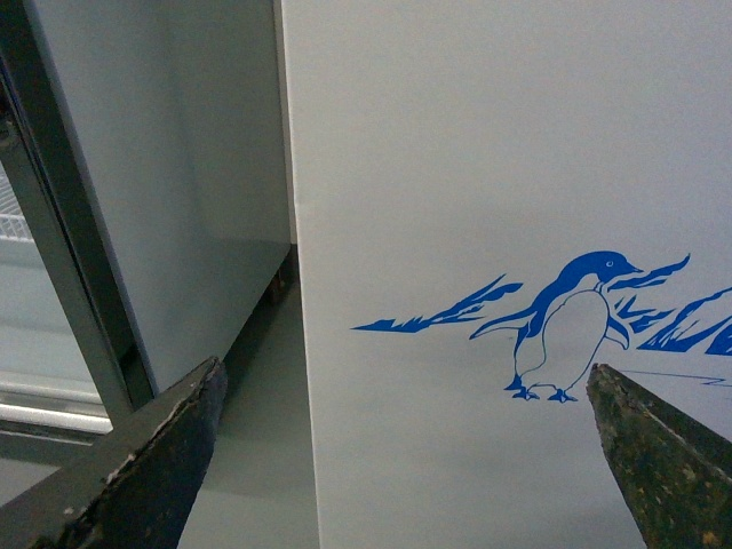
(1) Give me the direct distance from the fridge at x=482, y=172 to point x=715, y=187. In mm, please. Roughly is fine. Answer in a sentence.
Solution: From the fridge at x=482, y=172 to point x=715, y=187 it is 117mm.
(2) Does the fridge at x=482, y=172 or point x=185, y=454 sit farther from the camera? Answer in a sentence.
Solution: Comparing how far the fridge at x=482, y=172 and point x=185, y=454 are from the camera, the farther is the fridge at x=482, y=172.
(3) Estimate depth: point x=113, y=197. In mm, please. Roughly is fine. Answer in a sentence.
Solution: The photo places point x=113, y=197 at a depth of 428mm.
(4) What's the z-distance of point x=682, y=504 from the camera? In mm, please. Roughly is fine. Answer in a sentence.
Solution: Relative to the camera, point x=682, y=504 sits at a depth of 74mm.
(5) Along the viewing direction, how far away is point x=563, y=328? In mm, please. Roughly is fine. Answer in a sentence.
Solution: Looking through the camera, point x=563, y=328 is about 281mm away.
